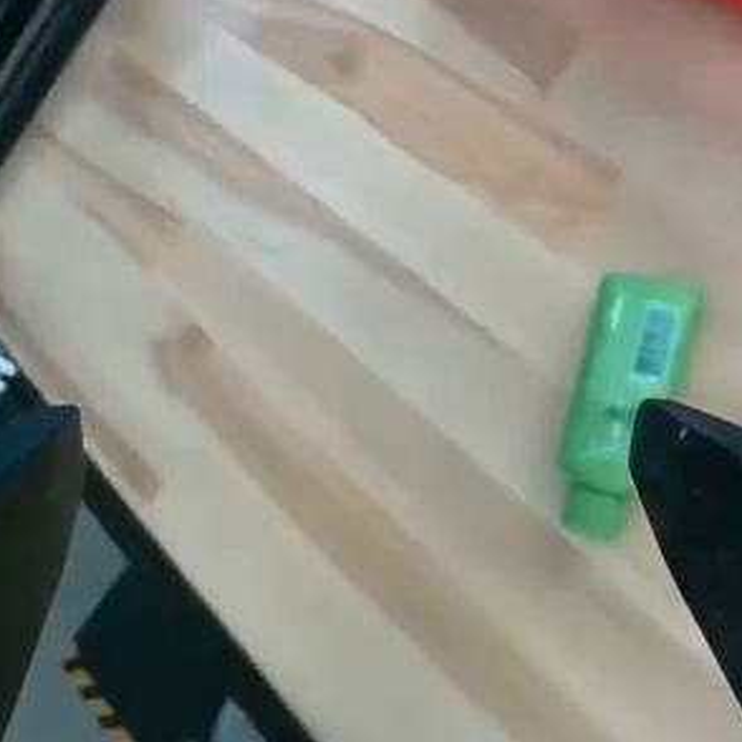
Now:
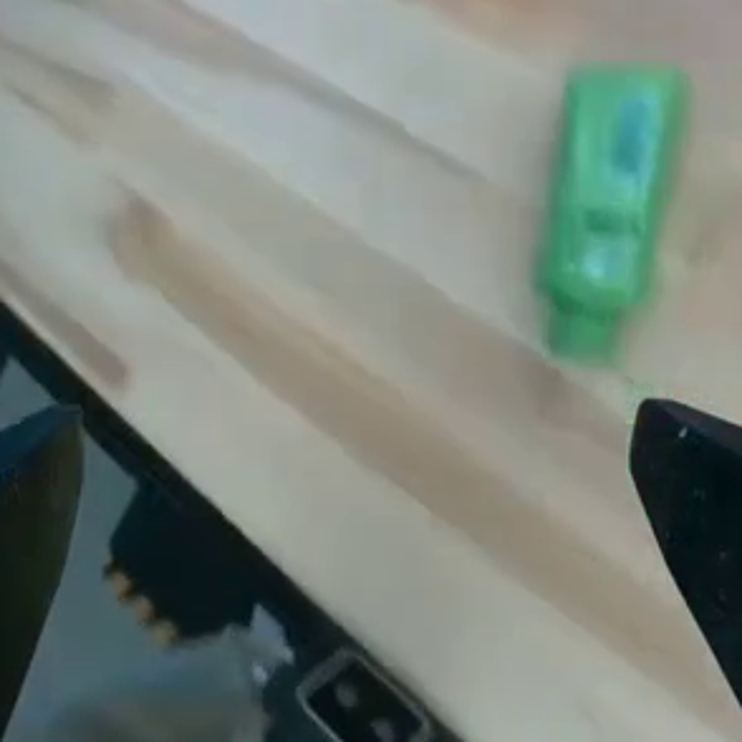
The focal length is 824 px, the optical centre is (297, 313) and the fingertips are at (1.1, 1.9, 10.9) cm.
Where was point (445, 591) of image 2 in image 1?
[438, 739]
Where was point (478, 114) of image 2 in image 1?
[516, 296]
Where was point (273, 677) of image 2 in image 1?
out of view
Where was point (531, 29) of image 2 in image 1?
[572, 228]
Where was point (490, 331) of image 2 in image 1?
[508, 496]
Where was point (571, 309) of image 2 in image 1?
[587, 485]
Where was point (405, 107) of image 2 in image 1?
[448, 278]
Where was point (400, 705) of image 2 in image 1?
out of view
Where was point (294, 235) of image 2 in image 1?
[333, 379]
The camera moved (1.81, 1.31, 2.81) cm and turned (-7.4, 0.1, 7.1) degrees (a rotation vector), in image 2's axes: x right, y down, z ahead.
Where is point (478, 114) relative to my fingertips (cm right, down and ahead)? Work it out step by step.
Match in image 1: (516, 296)
Lens distortion: small
With the camera's turn undone = (516, 296) rotated by (7.4, -0.1, -7.1) degrees = (507, 162)
Disparity in y = 162 - 114 = 48 px
Pixels from centre = 162 - 313 = -151 px
Depth = (focal length * move down - pixels from centre * move ahead) / disparity = (824 * 1.31 - (-151) * 2.81) / 48 = (1079.44 - (-424.31)) / 48 = 1503.75 / 48 = 31.3 cm
Right of the camera = (x - centre x) * depth / focal length = (478 - 297) * 31.3 / 824 = 6.9 cm
Down from the camera = (y - centre y) * depth / focal length = (114 - 313) * 31.3 / 824 = -7.6 cm
Offset = (right, down, depth) - fingertips = (6.9, -7.6, 31.3) - (1.1, 1.9, 10.9) = (5.8, -9.5, 20.4) cm
Between the fingers? no
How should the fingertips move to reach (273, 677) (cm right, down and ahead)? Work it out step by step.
Match in image 1: out of view, so can't triangulate
Estimated depth ~ 31.8 cm
Right of the camera = (x - centre x) * depth / focal length = (273 - 297) * 31.8 / 824 = -0.9 cm
Down from the camera = (y - centre y) * depth / focal length = (677 - 313) * 31.8 / 824 = 14.0 cm
Offset = (right, down, depth) - fingertips = (-0.9, 14.0, 31.8) - (1.1, 1.9, 10.9) = (-2.0, 12.1, 20.9) cm
Between the fingers? no
